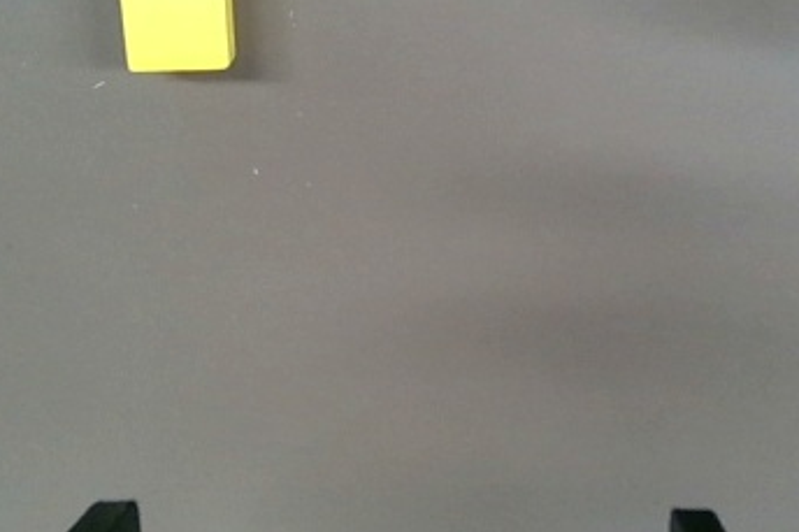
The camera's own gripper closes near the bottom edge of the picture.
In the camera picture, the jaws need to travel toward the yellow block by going up.
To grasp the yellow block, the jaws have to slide left.
